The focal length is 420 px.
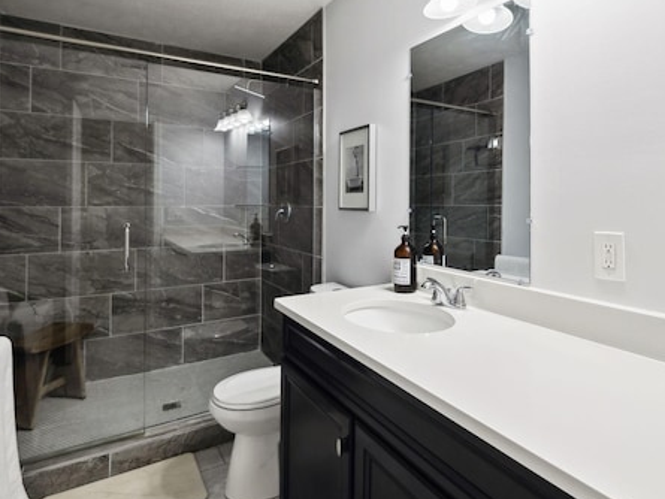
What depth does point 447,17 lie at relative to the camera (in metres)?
1.33

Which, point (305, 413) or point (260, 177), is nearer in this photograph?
point (305, 413)

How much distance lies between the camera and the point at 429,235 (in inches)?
63.2

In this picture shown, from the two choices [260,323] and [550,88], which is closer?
[550,88]

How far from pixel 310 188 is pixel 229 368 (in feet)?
4.24

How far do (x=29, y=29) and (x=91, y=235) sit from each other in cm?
129

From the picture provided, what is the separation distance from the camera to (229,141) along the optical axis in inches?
108

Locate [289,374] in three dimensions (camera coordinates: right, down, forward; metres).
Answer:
(-0.13, 0.40, 1.41)

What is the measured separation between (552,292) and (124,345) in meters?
2.56

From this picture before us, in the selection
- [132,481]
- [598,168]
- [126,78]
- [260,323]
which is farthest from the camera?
[260,323]

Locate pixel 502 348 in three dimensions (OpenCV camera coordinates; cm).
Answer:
(40, 23, 94)

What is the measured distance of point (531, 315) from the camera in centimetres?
113

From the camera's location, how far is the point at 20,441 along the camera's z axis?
84.7 inches

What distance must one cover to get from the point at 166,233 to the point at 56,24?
1.44 metres

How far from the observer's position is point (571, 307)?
3.35 ft

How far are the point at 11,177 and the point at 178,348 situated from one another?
1329 millimetres

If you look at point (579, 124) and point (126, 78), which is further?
point (126, 78)

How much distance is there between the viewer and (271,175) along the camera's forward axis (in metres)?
2.78

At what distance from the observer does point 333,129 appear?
226cm

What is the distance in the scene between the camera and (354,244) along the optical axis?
82.0 inches

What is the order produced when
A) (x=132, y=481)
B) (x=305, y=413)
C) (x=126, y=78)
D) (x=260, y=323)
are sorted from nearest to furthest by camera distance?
(x=305, y=413) < (x=132, y=481) < (x=126, y=78) < (x=260, y=323)

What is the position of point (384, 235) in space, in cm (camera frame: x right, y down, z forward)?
(24, -7, 185)

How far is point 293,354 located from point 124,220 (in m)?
1.74
